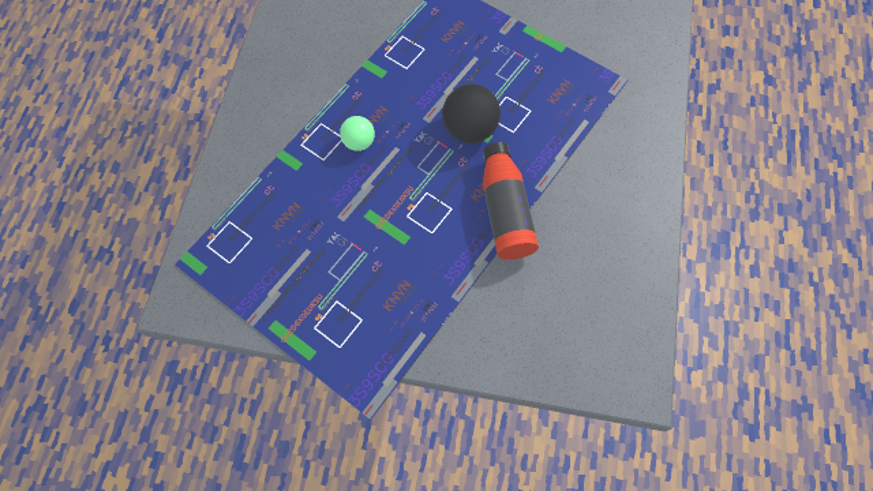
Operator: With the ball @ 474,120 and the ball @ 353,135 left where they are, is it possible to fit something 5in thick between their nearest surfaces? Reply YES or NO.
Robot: NO
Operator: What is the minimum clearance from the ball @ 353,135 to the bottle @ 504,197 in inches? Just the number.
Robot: 5
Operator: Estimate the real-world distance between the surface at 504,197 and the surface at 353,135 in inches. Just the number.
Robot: 7
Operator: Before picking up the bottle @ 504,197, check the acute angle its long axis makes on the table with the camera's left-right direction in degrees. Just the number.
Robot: 81
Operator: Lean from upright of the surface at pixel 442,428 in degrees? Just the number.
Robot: 90
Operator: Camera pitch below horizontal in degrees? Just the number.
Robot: 68
